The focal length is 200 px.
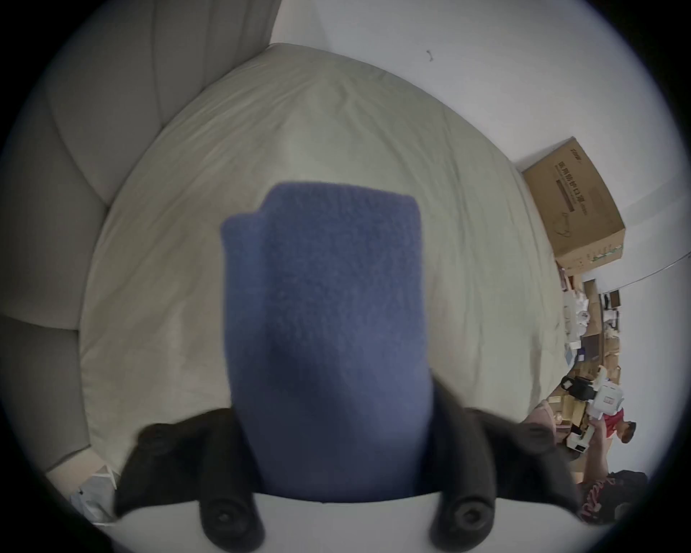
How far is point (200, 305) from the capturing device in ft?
0.529

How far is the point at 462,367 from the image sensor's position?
0.252 metres

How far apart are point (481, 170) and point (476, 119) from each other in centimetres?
51.3

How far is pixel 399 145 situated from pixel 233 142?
11.59 inches

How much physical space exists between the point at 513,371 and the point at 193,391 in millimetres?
531

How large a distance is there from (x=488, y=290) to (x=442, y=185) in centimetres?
21.9

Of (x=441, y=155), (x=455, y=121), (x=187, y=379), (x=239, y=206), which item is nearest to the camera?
(x=187, y=379)

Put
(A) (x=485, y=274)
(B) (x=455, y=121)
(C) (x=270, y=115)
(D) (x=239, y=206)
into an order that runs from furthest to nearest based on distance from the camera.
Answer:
(B) (x=455, y=121), (A) (x=485, y=274), (C) (x=270, y=115), (D) (x=239, y=206)

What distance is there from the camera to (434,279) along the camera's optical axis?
271 mm

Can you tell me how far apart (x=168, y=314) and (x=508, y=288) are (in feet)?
1.860

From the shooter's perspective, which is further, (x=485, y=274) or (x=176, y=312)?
(x=485, y=274)

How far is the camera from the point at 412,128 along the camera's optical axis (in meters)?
0.387

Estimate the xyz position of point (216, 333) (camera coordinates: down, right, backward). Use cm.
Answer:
(5.2, -12.0, -16.1)

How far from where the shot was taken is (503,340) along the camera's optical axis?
30.9 cm

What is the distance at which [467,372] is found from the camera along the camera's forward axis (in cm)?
25.5

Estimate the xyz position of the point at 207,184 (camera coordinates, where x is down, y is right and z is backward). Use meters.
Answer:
(-0.110, -0.163, -0.190)

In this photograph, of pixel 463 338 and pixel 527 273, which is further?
pixel 527 273

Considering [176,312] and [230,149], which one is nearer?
[176,312]

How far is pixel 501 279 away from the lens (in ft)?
1.151

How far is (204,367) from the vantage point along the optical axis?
5.83 inches

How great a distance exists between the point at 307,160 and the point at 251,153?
0.079 meters

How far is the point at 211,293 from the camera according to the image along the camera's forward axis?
0.168m

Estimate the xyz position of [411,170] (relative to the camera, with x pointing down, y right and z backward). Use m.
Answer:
(-0.190, 0.116, -0.322)
